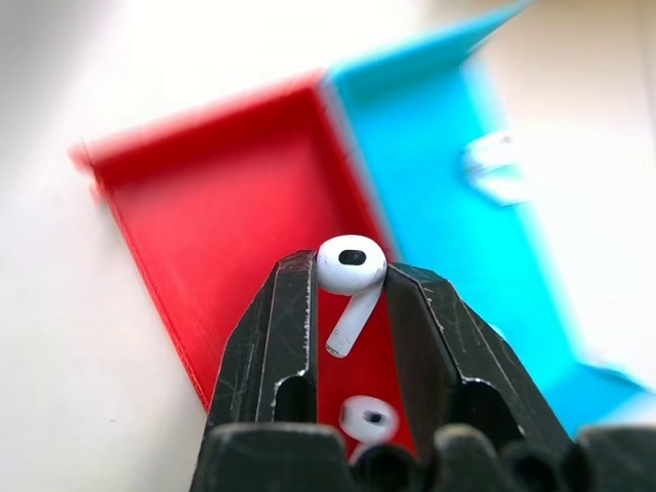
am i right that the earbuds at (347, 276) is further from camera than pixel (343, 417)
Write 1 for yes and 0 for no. 0
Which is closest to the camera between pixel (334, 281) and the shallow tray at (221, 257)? pixel (334, 281)
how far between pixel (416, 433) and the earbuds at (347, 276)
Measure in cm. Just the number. 4
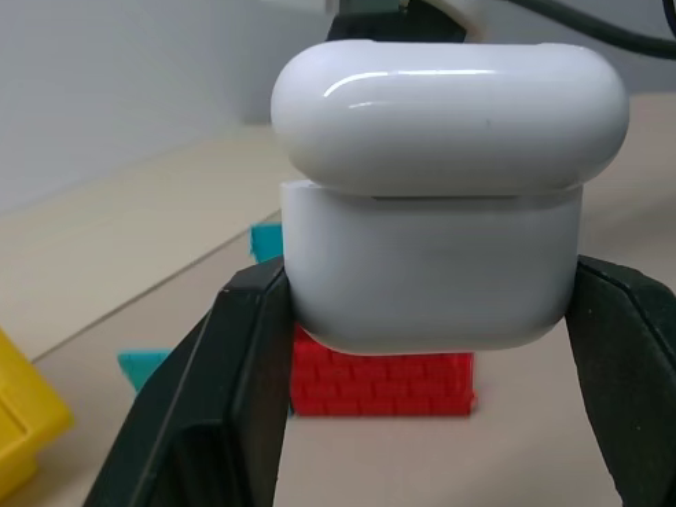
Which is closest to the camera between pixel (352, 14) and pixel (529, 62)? pixel (529, 62)
